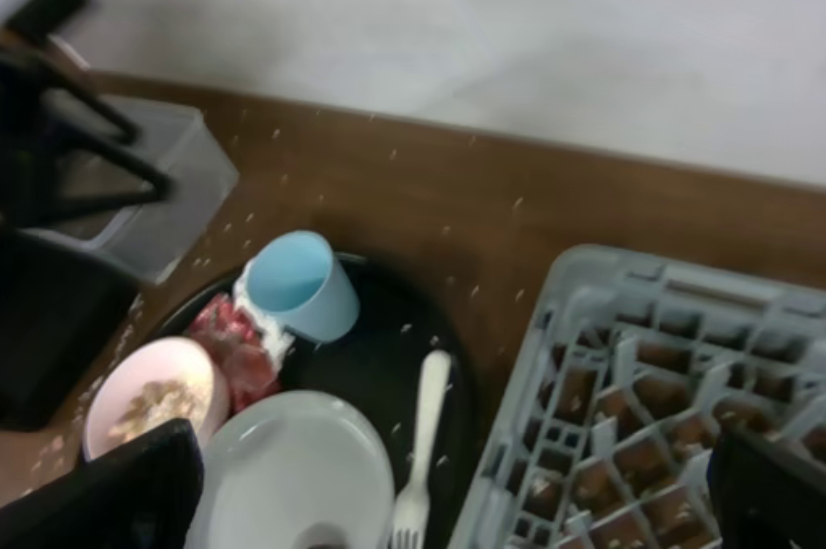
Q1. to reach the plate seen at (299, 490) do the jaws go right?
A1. No.

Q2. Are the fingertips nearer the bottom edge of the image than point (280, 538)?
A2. No.

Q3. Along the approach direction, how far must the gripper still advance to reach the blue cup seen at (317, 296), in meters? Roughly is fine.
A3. 0.29 m.

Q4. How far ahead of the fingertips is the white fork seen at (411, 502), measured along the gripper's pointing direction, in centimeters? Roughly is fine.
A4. 20 cm.

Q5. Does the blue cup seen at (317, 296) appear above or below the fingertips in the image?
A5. Above.

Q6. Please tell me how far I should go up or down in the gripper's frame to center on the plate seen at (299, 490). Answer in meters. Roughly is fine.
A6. Down 0.27 m.

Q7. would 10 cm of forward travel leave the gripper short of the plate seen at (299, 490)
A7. Yes.

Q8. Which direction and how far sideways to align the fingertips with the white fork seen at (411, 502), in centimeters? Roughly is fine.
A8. Left 3 cm.

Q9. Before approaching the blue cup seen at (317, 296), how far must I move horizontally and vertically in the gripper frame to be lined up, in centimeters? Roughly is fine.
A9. Left 10 cm / down 13 cm.

